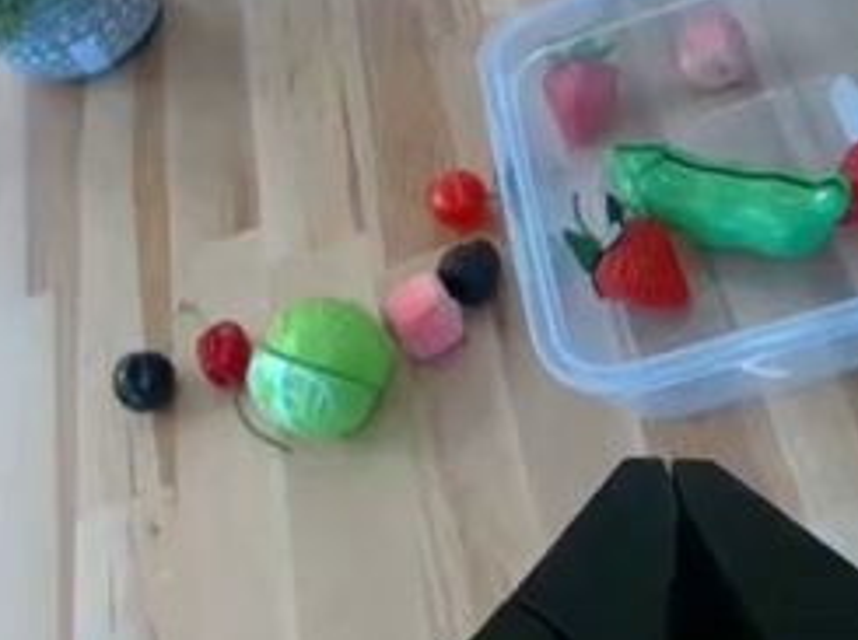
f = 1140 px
Query: To put the green pod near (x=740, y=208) dead centre, is aiming the camera a bit more to the left the correct fix?
Result: no
Query: If the large bright green fruit near (x=320, y=361) tows the green pod behind it, which way is the pair heading in the image, right or left?
Result: left
Query: After mirroring the image left-to-right, which would appear higher, the green pod or the large bright green fruit near (x=320, y=361)?
Result: the green pod
Query: If the picture were flipped upside down, would the green pod be above the large bright green fruit near (x=320, y=361)?
Result: no
